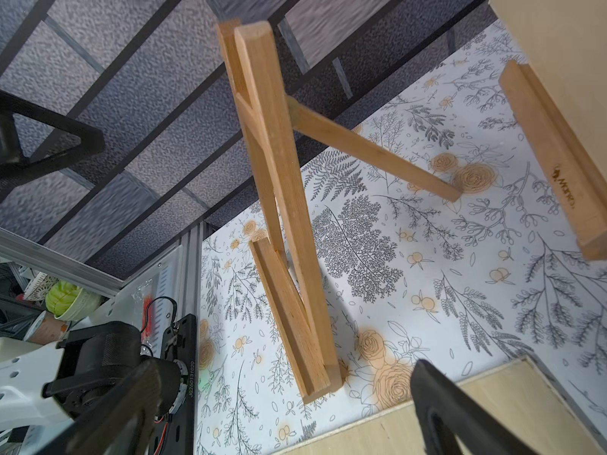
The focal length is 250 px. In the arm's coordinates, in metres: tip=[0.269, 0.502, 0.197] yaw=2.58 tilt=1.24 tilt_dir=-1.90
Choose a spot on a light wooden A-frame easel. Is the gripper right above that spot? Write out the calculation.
Light wooden A-frame easel: at (270, 112)
Where the gripper would land: (400, 424)
Gap right in the picture ≈ 0.017 m (measured parallel to the ground, though from here the point appears left of the landing spot)
Gap up in the picture ≈ 0.098 m
Picture right, in the arm's axes = (cos(yaw), sin(yaw)) = (cos(2.58), sin(2.58)) = (-0.846, 0.533)
Picture up, in the arm's axes = (-sin(yaw), cos(yaw)) = (-0.533, -0.846)
Move = gap right * picture right + gap up * picture up = 0.017 * (-0.846, 0.533) + 0.098 * (-0.533, -0.846) = (-0.067, -0.074) m
New position = tip + move = (0.269, 0.502) + (-0.067, -0.074) = (0.202, 0.428) m
Distance to move = sqrt((-0.067)^2 + (-0.074)^2) = 0.100 m
Lined up (within 0.02 m)? 0.100 >= 0.02, so no
